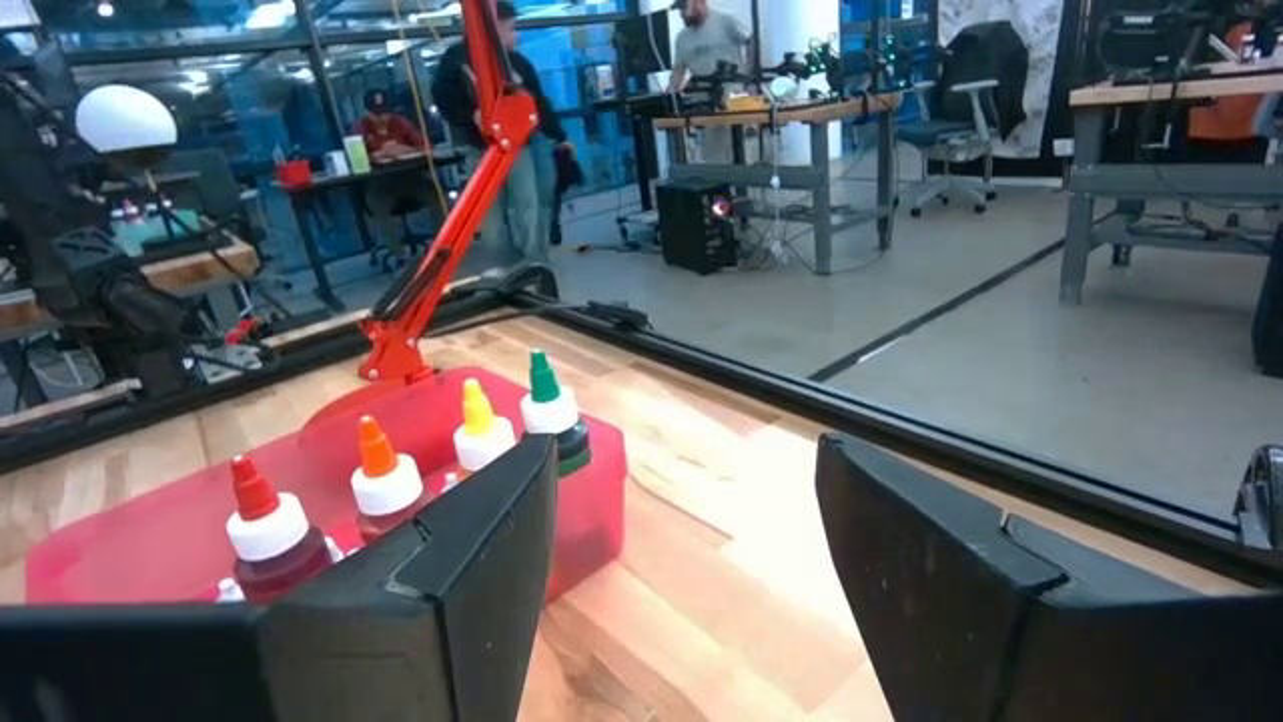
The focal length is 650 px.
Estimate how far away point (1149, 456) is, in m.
1.637
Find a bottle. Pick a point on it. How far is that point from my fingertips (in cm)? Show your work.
Where the fingertips would meet: pixel (701, 474), depth ≈ 10.9 cm
Bottle: pixel (389, 490), depth ≈ 27.4 cm
Ahead = object depth - fingertip depth = 27.4 - 10.9 = 16.5 cm
Right of the fingertips ≈ -11.5 cm
Down from the fingertips ≈ 3.5 cm
Straight-line distance = √(ahead² + right² + down²) = √(16.5² + (-11.5)² + 3.5²) = 20.4 cm
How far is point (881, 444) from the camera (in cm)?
42.4
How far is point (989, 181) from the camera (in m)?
4.004
